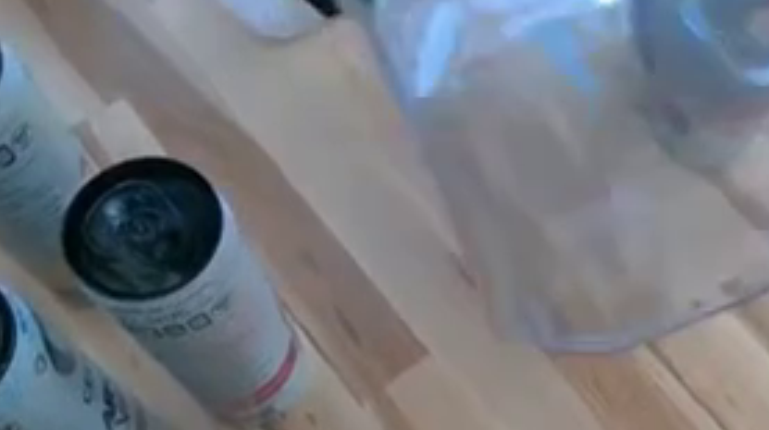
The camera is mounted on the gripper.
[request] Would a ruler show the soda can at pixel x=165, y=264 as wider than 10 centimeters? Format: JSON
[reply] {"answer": false}
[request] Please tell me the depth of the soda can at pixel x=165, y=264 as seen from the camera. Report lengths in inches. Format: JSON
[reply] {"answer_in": 11.9}
